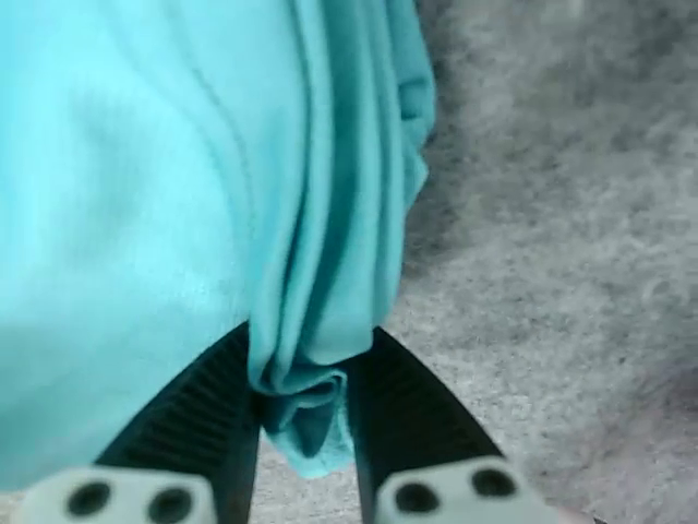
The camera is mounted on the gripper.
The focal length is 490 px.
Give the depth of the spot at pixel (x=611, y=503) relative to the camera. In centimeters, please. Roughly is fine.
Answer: ~24 cm
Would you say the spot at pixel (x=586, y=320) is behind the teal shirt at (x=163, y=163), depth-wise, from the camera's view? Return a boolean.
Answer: True
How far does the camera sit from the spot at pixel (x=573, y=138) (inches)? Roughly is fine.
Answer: ~4 in
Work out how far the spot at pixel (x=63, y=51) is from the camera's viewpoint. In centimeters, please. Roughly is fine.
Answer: ~8 cm
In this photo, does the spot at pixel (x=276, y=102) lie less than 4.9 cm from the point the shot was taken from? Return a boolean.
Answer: False
